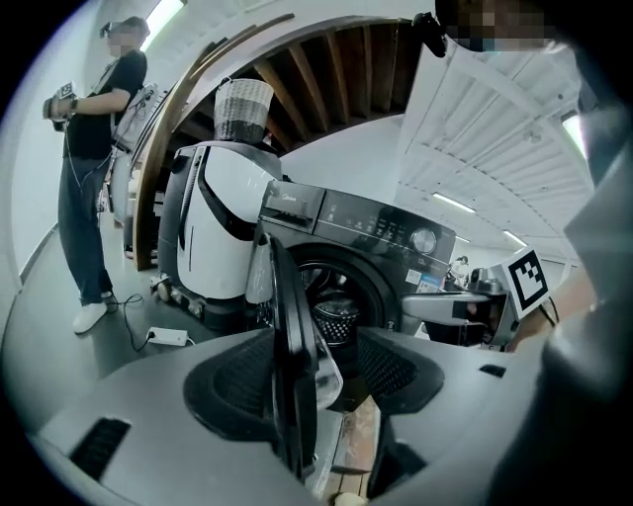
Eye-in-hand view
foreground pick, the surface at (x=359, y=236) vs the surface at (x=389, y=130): the surface at (x=359, y=236)
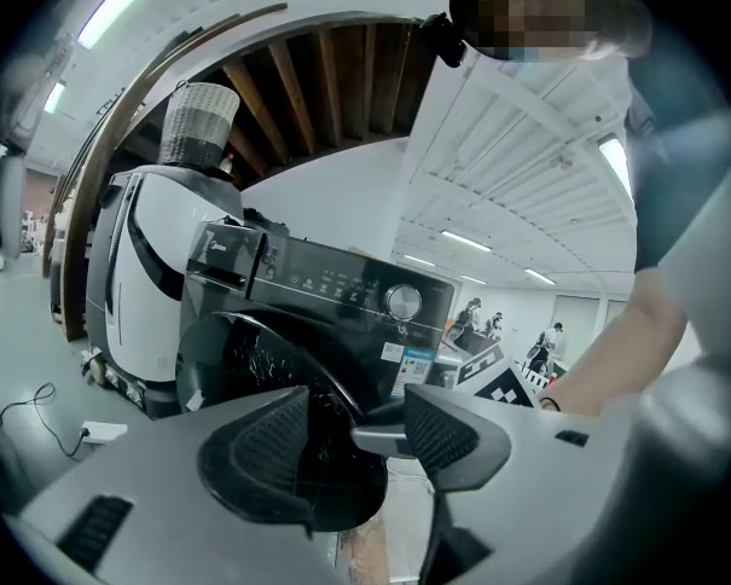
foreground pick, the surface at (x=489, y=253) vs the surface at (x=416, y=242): the surface at (x=489, y=253)
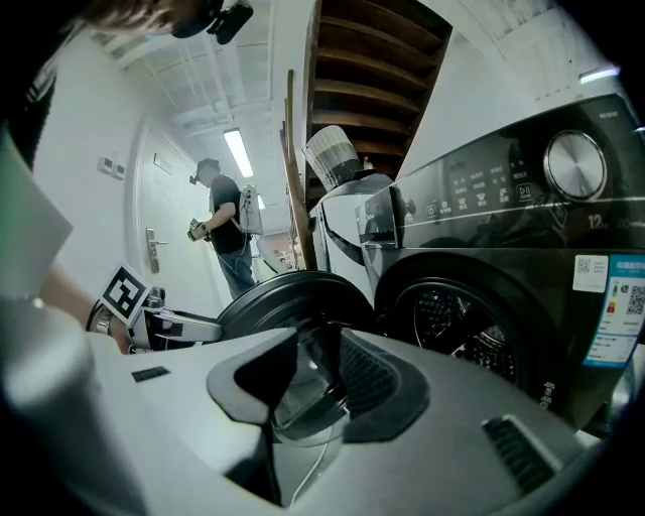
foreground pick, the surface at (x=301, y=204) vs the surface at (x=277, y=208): the surface at (x=301, y=204)
